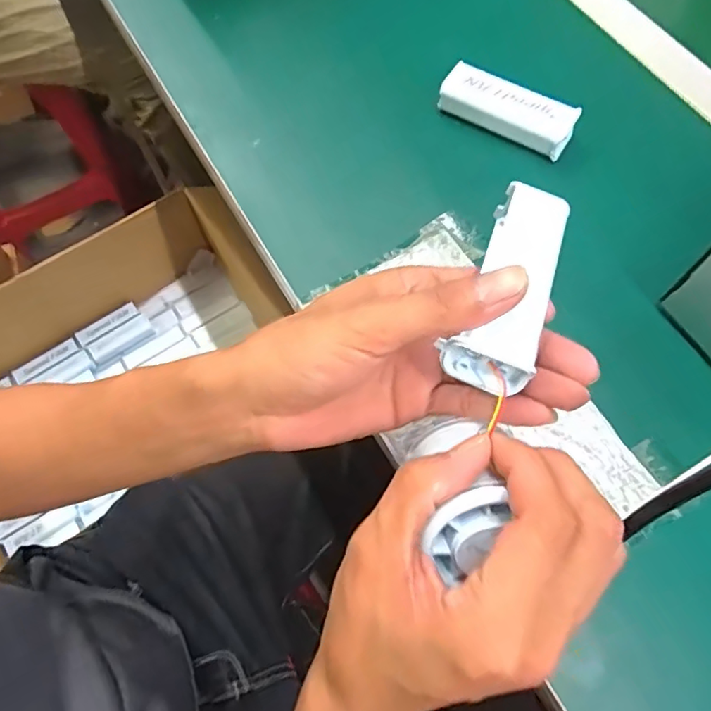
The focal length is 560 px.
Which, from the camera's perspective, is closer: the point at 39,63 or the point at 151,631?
the point at 151,631

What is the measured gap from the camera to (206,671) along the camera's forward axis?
44.8 cm

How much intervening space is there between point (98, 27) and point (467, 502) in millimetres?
911

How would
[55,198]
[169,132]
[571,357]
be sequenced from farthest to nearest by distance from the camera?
1. [55,198]
2. [169,132]
3. [571,357]

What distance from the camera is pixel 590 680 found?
29.8cm

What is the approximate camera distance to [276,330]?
247 mm

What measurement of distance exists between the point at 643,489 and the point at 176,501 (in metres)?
0.422

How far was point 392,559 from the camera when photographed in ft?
0.693

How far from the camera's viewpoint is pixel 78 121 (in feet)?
4.027

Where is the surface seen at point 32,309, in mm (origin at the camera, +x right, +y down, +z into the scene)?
(-475, -68, 819)

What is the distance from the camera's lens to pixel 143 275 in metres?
0.884

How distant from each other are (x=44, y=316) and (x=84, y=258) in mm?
114

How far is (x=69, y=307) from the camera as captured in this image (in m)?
0.853

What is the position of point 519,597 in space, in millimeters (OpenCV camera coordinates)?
(54, 80, 184)

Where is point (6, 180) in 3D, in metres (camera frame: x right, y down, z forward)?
(-0.890, -0.446, 1.423)

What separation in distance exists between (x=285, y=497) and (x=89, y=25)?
0.750 metres

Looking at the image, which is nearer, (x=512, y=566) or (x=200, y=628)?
(x=512, y=566)

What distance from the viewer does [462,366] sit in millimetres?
241

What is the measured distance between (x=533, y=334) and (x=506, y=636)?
11.6 cm

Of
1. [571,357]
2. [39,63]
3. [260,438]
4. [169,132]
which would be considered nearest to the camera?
[571,357]

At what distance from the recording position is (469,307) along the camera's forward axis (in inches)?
8.64

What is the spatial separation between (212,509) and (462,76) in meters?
0.449

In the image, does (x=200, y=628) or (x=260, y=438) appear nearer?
(x=260, y=438)
